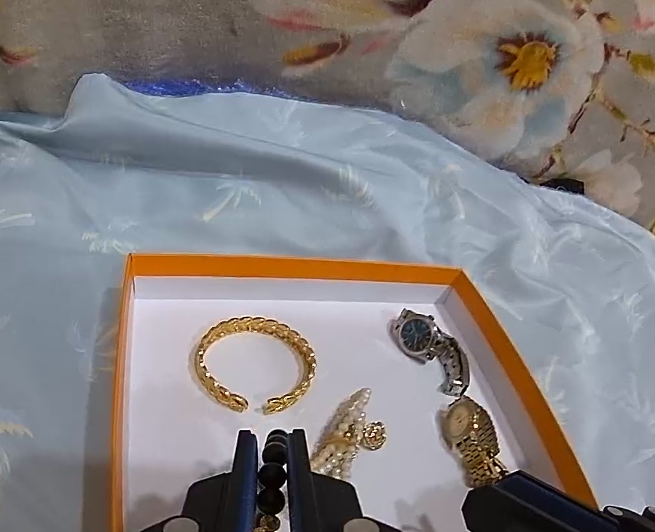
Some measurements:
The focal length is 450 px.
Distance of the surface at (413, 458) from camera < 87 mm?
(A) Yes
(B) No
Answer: B
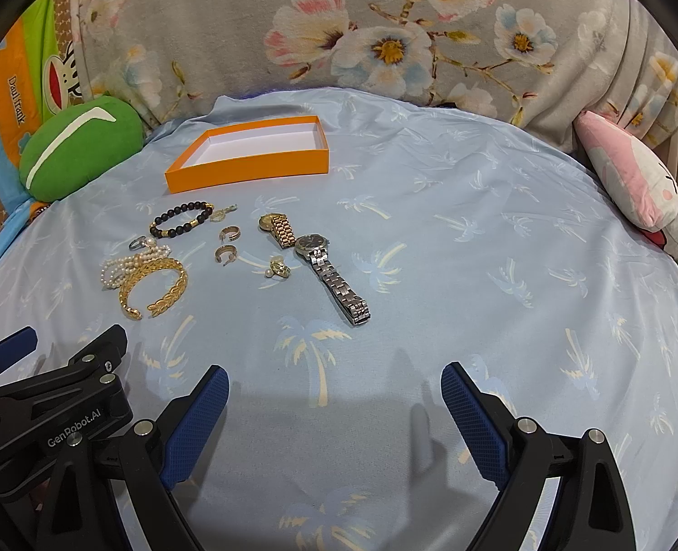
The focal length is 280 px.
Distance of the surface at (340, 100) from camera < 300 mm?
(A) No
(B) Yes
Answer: A
